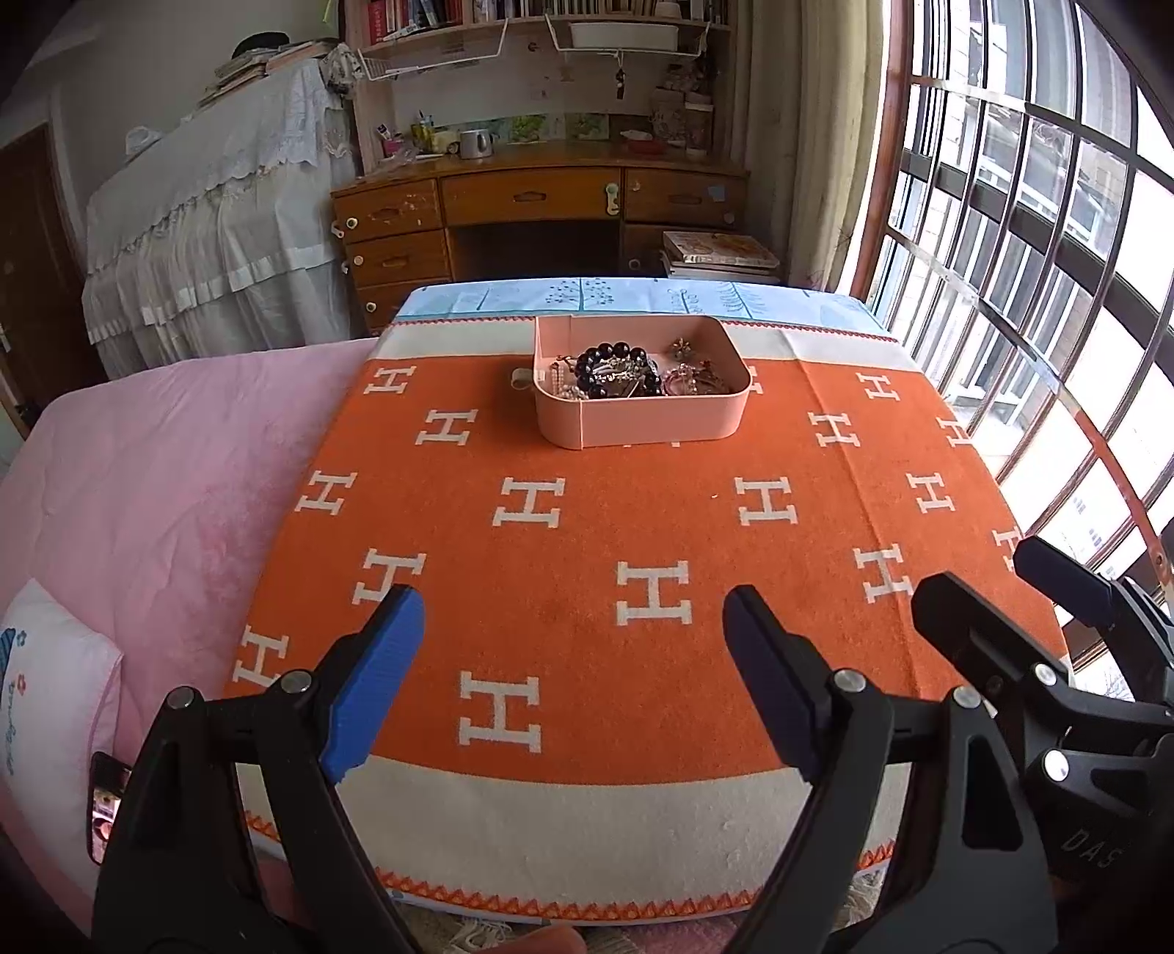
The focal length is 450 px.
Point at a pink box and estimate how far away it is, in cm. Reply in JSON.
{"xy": [577, 425], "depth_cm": 34.1}
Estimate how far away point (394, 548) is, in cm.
29.8
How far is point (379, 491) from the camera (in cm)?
33.4
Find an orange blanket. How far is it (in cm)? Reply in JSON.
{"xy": [572, 671], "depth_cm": 23.9}
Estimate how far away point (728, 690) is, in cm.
22.5
